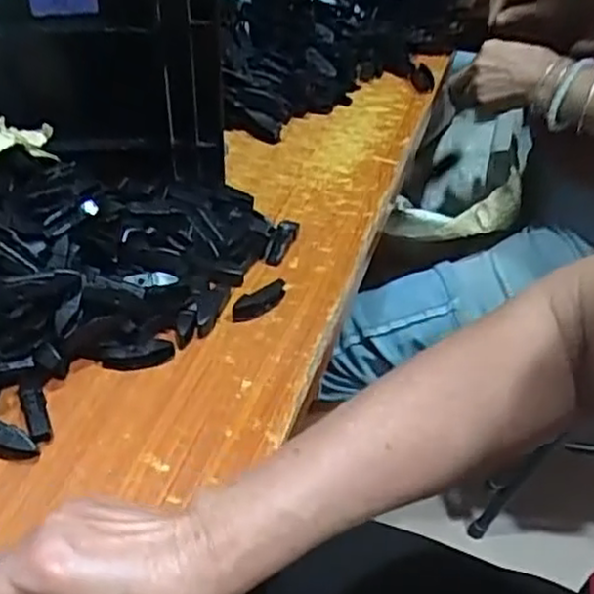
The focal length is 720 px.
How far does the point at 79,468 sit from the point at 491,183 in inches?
27.38

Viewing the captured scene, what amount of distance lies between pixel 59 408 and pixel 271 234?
0.238 metres

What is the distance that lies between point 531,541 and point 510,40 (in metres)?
0.714

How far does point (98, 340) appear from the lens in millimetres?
518

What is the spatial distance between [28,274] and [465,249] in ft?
1.672

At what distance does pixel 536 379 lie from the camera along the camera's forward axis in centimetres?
35.5

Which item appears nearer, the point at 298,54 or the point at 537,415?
the point at 537,415

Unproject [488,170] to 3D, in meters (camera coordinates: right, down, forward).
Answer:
(0.239, -0.155, 0.947)

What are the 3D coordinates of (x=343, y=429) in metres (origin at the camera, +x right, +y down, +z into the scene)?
(0.023, 0.067, 0.357)

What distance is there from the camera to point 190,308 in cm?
54.6

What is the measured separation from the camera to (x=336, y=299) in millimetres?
582

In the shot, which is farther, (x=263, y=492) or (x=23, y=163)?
(x=23, y=163)

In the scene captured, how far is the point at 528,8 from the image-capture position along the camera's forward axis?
0.875 m

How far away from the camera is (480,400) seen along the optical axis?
0.356 meters

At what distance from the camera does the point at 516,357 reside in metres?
0.357

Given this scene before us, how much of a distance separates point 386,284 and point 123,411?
44.1cm

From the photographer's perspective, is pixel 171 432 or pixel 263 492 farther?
pixel 171 432

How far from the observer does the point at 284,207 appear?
67.5cm

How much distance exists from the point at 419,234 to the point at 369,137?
0.129m

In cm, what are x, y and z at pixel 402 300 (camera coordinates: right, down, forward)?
(11.8, 0.6, 82.6)

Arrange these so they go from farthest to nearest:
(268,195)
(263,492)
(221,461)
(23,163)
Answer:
(268,195) > (23,163) > (221,461) > (263,492)

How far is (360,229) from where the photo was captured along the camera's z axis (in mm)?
651

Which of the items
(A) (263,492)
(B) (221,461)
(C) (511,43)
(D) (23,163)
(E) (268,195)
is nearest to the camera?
(A) (263,492)
